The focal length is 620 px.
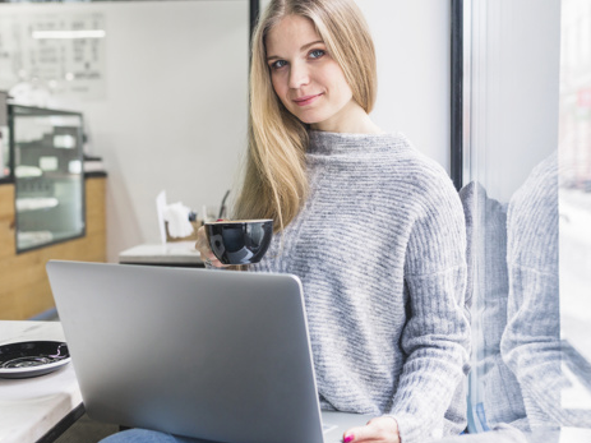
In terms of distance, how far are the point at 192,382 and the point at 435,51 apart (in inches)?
49.8

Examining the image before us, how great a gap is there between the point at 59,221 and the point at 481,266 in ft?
12.6

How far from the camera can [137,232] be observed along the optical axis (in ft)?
18.1

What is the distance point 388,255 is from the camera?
1088mm

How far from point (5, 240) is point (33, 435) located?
325 cm

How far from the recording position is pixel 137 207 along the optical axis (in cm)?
550

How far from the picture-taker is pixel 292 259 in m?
1.15

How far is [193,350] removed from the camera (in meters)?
0.76

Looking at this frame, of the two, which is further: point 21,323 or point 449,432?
point 21,323

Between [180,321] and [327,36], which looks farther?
[327,36]

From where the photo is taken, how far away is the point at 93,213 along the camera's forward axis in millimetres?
5186

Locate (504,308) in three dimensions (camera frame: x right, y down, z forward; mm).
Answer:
(404, 167, 1195)

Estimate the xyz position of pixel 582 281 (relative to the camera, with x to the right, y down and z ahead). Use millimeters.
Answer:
(338, 70, 724)

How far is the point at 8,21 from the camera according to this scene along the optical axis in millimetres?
5448

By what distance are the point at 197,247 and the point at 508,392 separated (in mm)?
642

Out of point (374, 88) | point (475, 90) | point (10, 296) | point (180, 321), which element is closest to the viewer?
point (180, 321)

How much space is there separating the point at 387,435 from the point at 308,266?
341 millimetres

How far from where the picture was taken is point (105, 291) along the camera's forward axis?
2.58ft

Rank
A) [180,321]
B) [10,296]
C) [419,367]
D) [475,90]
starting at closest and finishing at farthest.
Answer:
[180,321] < [419,367] < [475,90] < [10,296]

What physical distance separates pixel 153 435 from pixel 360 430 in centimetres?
32

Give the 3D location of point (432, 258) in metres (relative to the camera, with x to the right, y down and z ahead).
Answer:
(0.24, 0.06, 1.07)

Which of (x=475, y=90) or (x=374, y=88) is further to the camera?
(x=475, y=90)

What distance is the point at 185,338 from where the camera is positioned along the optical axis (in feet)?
2.48
